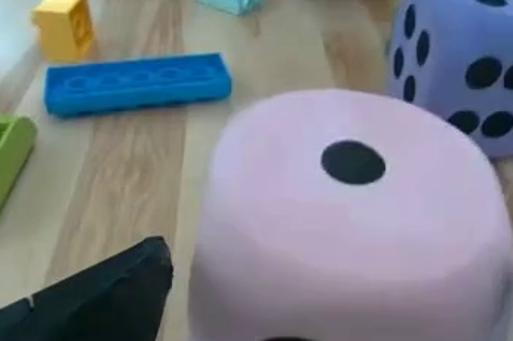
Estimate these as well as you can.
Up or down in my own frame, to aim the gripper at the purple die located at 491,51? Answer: Go up.
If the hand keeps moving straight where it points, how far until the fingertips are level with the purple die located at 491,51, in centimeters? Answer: Around 12.5 centimeters to go.
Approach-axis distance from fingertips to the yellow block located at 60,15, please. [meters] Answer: 0.193 meters ahead.
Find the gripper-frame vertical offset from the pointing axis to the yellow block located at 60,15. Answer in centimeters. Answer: Move the gripper 4.6 centimeters up.
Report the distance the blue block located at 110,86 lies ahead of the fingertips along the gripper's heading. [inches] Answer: Around 6.3 inches to go.
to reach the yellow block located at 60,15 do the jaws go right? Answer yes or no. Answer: no
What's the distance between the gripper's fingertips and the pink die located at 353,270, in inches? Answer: 0.4 inches, roughly.
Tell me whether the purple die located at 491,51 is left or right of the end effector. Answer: Looks like right.
